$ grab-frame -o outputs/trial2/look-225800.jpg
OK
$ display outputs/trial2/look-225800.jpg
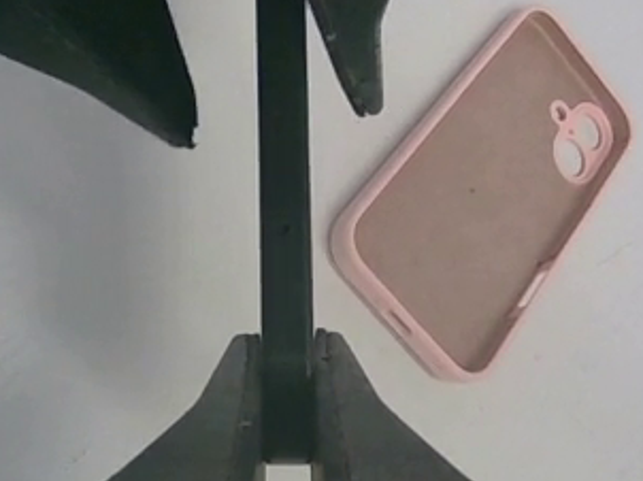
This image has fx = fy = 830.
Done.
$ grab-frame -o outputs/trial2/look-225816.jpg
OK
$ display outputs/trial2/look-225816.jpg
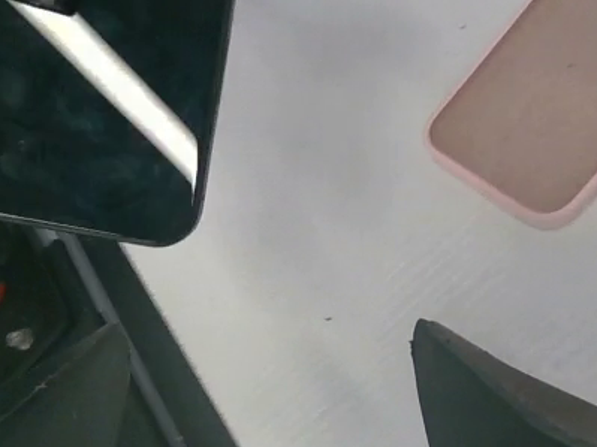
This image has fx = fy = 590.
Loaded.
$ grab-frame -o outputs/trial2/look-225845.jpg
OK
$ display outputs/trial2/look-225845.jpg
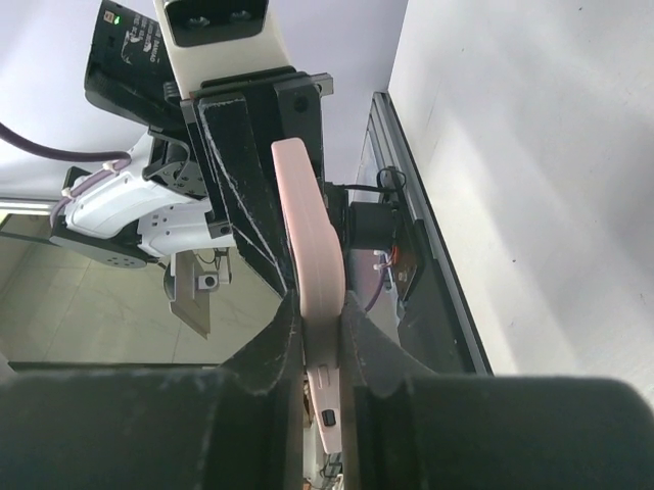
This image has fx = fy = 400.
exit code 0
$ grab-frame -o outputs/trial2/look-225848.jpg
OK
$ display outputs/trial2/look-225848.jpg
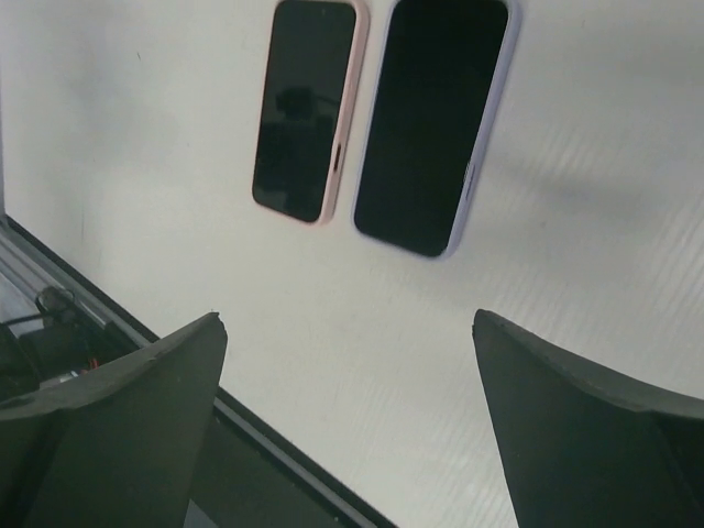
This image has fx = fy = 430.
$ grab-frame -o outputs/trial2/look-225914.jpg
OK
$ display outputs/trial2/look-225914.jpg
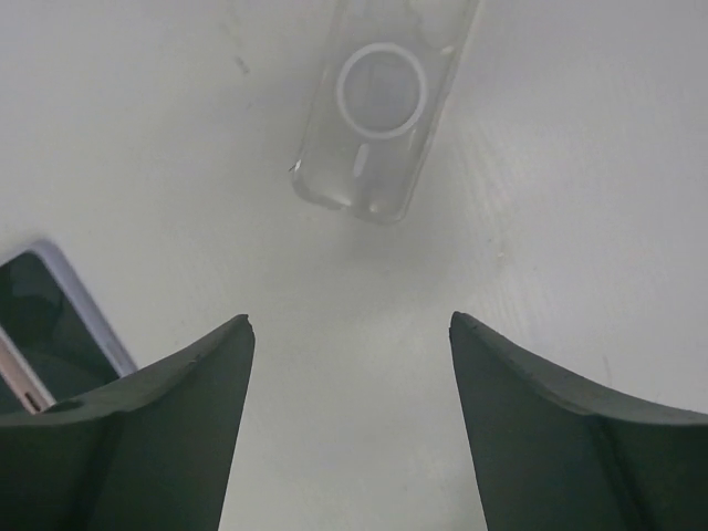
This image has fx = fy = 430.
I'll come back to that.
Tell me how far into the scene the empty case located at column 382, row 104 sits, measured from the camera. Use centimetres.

Roughly 26.3 cm.

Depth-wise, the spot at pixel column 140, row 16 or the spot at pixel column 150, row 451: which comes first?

The spot at pixel column 150, row 451.

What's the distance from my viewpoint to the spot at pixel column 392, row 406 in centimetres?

Roughly 31.7 cm.

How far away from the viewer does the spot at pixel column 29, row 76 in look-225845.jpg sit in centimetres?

Roughly 62.4 cm.

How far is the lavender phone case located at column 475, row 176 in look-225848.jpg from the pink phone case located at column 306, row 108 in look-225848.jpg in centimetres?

Roughly 12.7 cm.

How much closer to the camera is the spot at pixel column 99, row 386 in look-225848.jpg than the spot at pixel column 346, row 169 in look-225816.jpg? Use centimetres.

21.0 cm.

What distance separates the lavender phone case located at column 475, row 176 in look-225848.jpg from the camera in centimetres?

Roughly 25.1 cm.

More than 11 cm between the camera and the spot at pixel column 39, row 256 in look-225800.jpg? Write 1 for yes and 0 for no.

1

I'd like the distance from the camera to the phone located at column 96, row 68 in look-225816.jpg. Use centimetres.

Roughly 15.4 cm.

